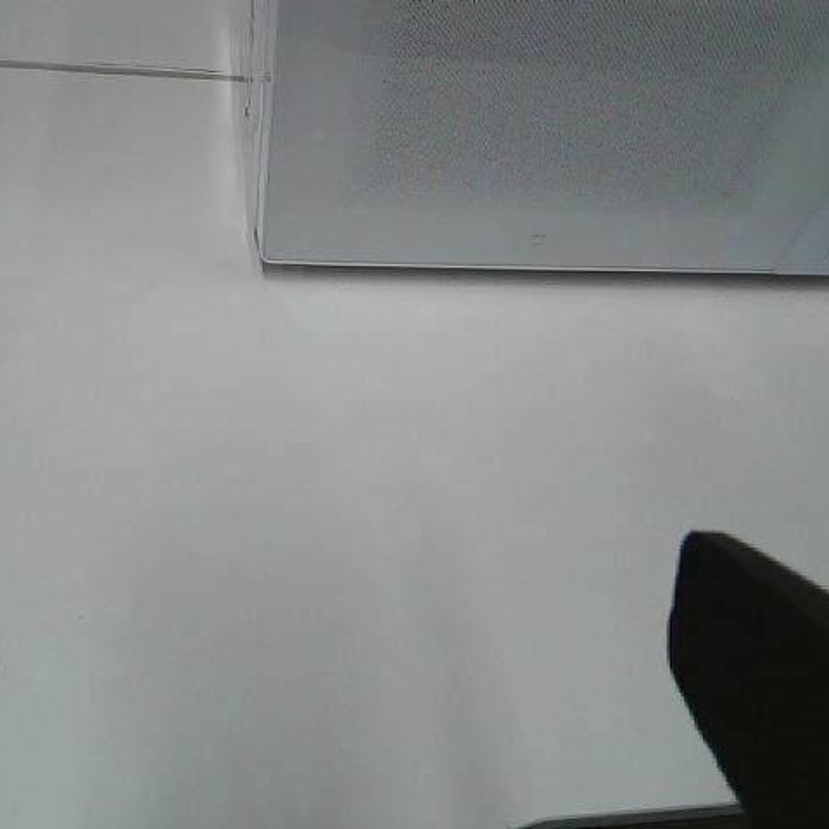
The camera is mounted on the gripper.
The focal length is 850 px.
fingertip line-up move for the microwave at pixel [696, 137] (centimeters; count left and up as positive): -20.1, 2.9
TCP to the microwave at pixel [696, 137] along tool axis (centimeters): 37.7
